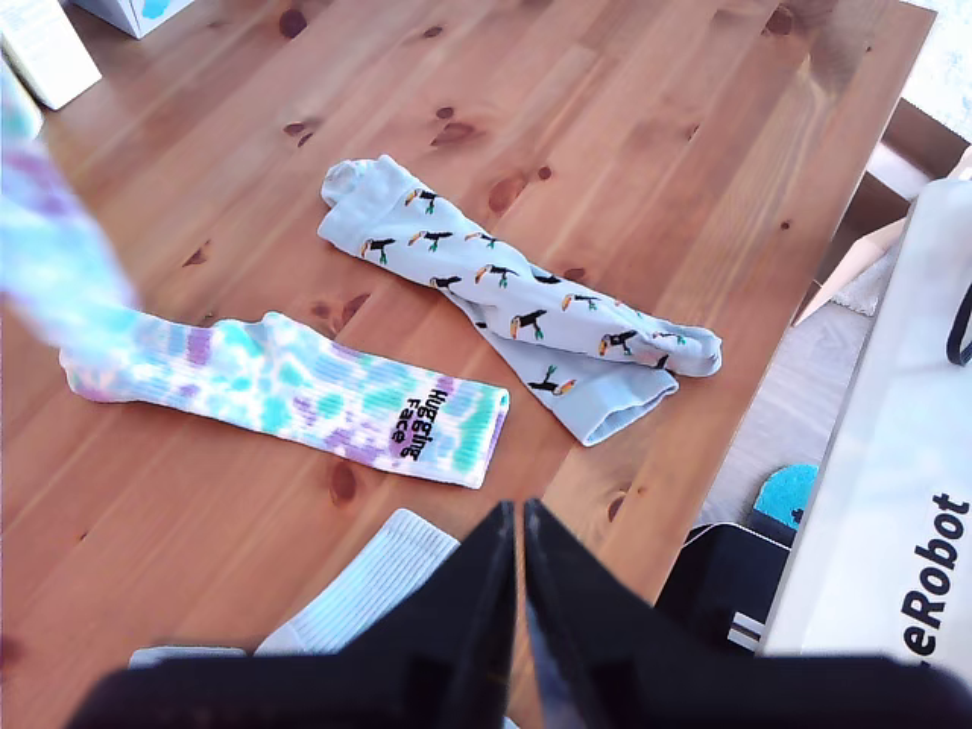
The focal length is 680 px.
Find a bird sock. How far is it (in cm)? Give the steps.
Location: (602, 357)
Endpoints: (326, 214), (663, 396)
Size in pixels = √((663 - 326)² + (396 - 214)²) = 383 px
Physical size ≈ 28.0 cm
Depth = focal length · physical size / size in pixels = 680 · 28.0 / 383 = 49.7 cm
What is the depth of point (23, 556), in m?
0.42
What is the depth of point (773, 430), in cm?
124.1
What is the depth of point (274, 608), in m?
0.41
